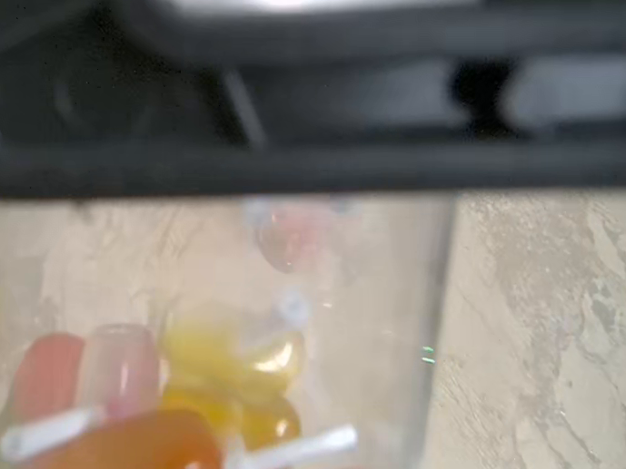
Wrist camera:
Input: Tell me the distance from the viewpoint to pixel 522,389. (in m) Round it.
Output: 0.43 m
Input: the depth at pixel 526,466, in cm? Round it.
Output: 41 cm
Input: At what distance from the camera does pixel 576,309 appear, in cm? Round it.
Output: 47 cm
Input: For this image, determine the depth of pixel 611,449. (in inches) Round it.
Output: 17 in
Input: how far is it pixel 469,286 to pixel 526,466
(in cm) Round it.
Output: 11 cm
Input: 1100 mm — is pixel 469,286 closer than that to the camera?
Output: yep
